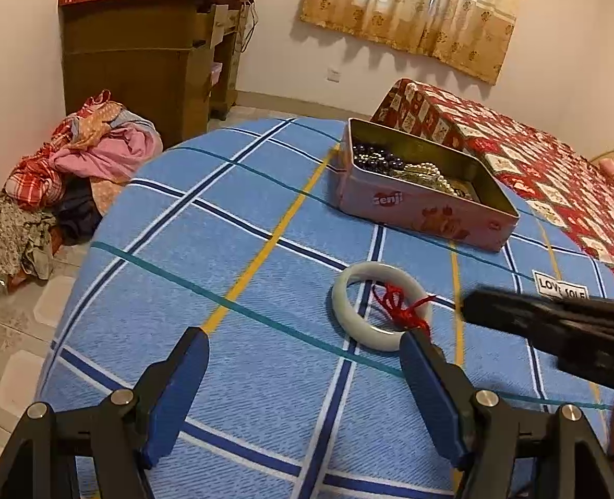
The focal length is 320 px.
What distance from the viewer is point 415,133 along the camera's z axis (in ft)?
3.54

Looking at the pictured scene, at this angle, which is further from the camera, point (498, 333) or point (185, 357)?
point (498, 333)

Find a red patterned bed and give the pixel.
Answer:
(561, 170)

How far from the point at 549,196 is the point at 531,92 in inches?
87.86

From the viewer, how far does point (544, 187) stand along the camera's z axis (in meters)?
0.57

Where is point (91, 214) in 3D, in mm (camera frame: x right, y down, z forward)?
(-720, -118, 895)

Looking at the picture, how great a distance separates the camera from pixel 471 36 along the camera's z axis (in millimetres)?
1682

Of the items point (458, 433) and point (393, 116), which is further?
point (393, 116)

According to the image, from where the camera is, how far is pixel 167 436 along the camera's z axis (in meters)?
0.07

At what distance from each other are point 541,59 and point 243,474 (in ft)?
9.70

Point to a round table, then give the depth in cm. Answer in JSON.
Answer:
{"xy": [195, 306], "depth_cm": 18.2}

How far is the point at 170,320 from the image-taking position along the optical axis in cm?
16.9

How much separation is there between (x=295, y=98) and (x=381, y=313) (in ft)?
7.44

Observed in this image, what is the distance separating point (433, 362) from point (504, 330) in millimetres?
75

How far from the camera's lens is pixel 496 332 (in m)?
0.23

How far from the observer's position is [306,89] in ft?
6.96

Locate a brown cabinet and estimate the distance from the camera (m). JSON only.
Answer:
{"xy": [147, 49], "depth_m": 0.881}

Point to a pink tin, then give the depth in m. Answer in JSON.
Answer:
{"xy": [424, 206], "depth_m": 0.293}

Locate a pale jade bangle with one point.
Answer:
(380, 307)

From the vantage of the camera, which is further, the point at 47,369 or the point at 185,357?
the point at 47,369

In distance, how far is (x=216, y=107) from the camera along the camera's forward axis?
185.7cm

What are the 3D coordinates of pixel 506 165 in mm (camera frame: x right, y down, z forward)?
(463, -194, 623)
